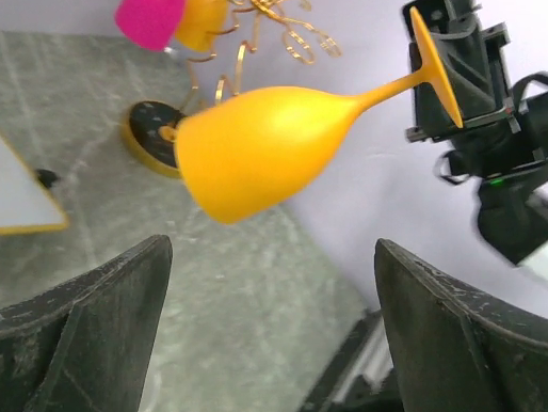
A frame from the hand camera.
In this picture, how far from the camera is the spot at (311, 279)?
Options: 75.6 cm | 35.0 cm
75.6 cm

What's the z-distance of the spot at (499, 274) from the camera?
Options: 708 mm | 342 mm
708 mm

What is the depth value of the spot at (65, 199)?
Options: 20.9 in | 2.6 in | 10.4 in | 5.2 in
20.9 in

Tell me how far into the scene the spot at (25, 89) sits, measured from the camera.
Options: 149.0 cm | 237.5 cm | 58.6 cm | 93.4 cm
58.6 cm

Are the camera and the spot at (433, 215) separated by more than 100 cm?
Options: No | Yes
No

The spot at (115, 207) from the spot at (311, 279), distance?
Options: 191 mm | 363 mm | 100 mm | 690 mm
363 mm

